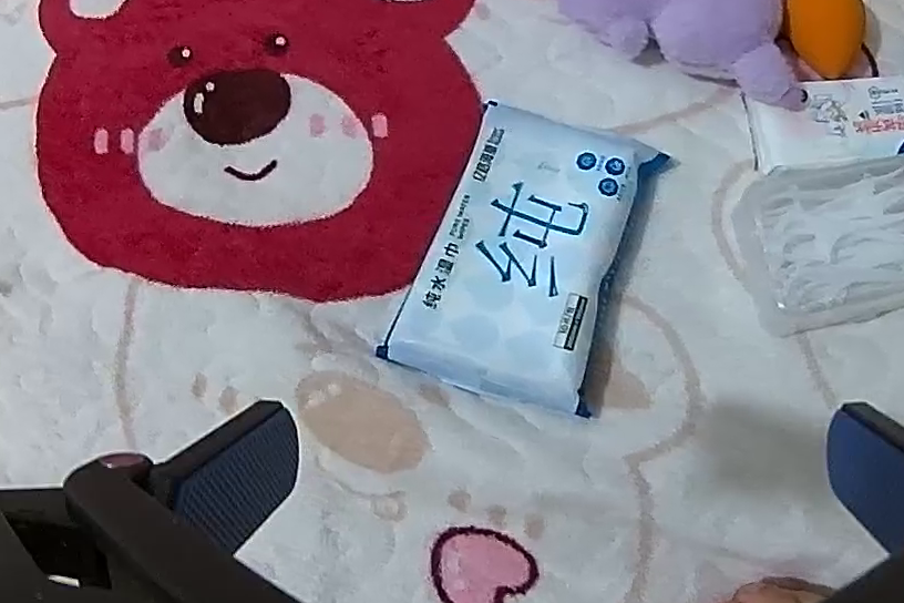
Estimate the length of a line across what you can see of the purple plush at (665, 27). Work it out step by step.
Actual span ≈ 8.7 cm
Edges: (588, 31), (782, 21)
Apparent span = √((782 − 588)² + (31 − 21)²) = 194 px
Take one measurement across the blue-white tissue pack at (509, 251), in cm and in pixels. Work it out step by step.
Actual span ≈ 7.0 cm
Edges: (437, 230), (609, 282)
Apparent span = √((609 − 437)² + (282 − 230)²) = 180 px
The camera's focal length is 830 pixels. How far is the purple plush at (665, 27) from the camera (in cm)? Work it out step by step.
Depth = focal length × actual span ÷ apparent span = 830 × 8.7 ÷ 194 = 37.2 cm
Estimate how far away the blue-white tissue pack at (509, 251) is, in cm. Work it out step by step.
Depth = focal length × actual span ÷ apparent span = 830 × 7.0 ÷ 180 = 32.3 cm
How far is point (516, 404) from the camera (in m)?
0.30
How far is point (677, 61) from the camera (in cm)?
35.9
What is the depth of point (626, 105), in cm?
35.5
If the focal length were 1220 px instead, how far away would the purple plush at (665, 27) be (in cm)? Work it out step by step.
Depth = focal length × actual span ÷ apparent span = 1220 × 8.7 ÷ 194 = 54.7 cm
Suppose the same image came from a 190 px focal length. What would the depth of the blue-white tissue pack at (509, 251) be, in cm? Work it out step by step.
Depth = focal length × actual span ÷ apparent span = 190 × 7.0 ÷ 180 = 7.4 cm
